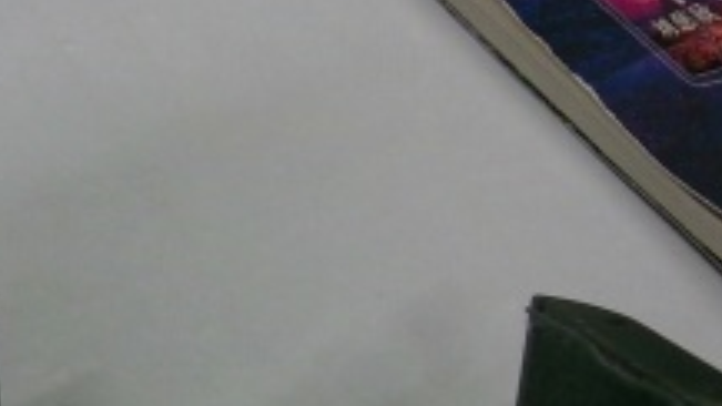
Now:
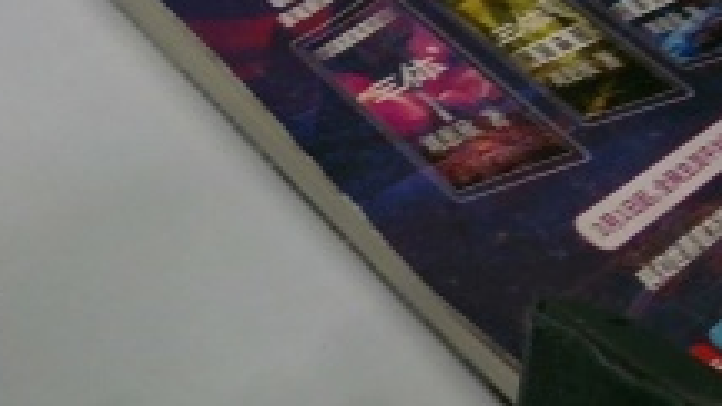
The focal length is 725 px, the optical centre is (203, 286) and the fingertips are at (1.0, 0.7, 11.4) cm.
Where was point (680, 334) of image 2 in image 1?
out of view
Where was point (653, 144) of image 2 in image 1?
out of view
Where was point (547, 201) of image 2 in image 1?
out of view
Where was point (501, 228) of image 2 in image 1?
out of view
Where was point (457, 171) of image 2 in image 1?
[693, 56]
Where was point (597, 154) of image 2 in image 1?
out of view
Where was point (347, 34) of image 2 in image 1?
out of view
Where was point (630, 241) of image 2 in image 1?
out of view
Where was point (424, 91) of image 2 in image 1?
out of view
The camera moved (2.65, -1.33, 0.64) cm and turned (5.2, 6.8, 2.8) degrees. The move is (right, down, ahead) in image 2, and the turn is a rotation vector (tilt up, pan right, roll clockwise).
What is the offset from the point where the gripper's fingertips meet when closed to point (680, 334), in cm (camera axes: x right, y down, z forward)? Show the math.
Same point in image 1: out of view, so can't triangulate
Depth ≈ 14.0 cm
Right of the camera = (x - centre x) · depth / focal length = (680 - 203) · 14.0 / 725 = 9.2 cm
Down from the camera = (y - centre y) · depth / focal length = (334 - 286) · 14.0 / 725 = 0.9 cm
Offset = (right, down, depth) - fingertips = (9.2, 0.9, 14.0) - (1.0, 0.7, 11.4) = (8.2, 0.2, 2.6) cm
Between the fingers? no
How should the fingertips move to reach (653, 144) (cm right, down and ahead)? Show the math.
Same point in image 1: out of view, so can't triangulate
Depth ≈ 17.7 cm
Right of the camera = (x - centre x) · depth / focal length = (653 - 203) · 17.7 / 725 = 11.0 cm
Down from the camera = (y - centre y) · depth / focal length = (144 - 286) · 17.7 / 725 = -3.5 cm
Offset = (right, down, depth) - fingertips = (11.0, -3.5, 17.7) - (1.0, 0.7, 11.4) = (10.0, -4.2, 6.3) cm
Between the fingers? no
